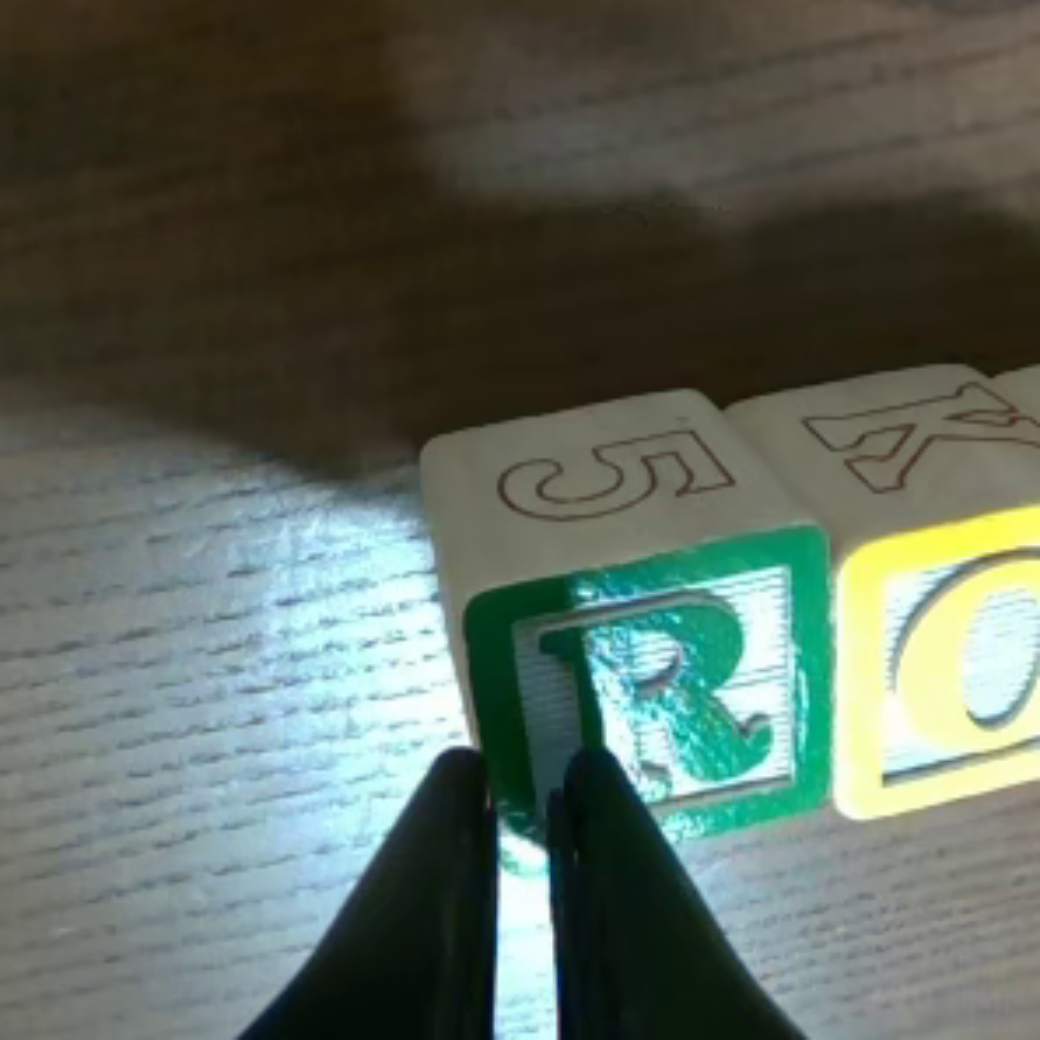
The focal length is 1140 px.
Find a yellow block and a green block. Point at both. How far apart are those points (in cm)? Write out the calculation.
Yellow block: pixel (1034, 555), depth ≈ 9.4 cm
Green block: pixel (660, 656), depth ≈ 9.1 cm
Difference in the image plane ≈ 3.2 cm
Depth difference = 9.4 - 9.1 = 0.3 cm
Distance = sqrt(difference in the image plane^2 + depth difference^2) = sqrt(3.2^2 + 0.3^2) = 3.2 cm
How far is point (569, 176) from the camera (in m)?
0.11
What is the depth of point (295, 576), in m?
0.12
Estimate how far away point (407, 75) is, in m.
0.10
